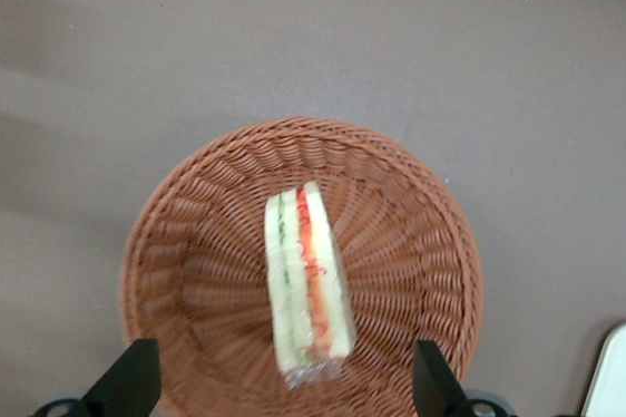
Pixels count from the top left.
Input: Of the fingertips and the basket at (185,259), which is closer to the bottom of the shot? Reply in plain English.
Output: The fingertips are closer to the bottom edge than the basket at (185,259).
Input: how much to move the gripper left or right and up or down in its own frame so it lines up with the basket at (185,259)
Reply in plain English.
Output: It's 10.8 centimetres left and 2.9 centimetres down in the gripper's frame.
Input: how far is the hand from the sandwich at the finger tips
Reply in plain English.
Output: About 14.0 centimetres.
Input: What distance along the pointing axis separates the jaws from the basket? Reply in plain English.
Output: About 22.0 centimetres along the axis.
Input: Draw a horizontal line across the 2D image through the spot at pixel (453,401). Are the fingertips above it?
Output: Yes.
